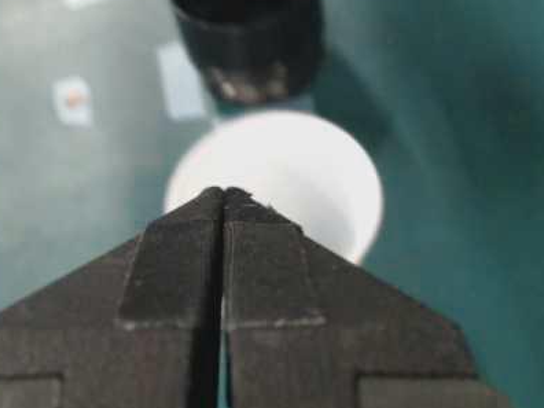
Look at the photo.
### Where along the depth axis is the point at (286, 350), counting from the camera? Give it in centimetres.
8.8 cm

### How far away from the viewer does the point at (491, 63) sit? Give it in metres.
0.432 m

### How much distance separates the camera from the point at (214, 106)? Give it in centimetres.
43.8 cm

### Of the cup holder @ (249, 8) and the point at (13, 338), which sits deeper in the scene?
the cup holder @ (249, 8)

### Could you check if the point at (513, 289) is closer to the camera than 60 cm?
yes

